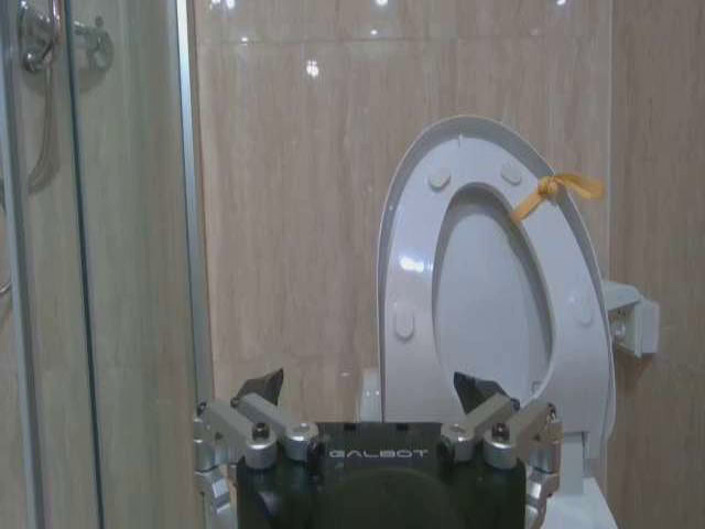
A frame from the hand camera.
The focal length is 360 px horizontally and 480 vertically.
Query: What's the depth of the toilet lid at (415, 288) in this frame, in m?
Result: 0.59 m
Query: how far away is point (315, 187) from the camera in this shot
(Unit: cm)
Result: 90 cm
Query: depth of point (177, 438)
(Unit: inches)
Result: 33 in
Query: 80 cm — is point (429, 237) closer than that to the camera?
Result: yes
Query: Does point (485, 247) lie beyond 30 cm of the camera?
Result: yes
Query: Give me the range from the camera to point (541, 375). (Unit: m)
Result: 0.61 m
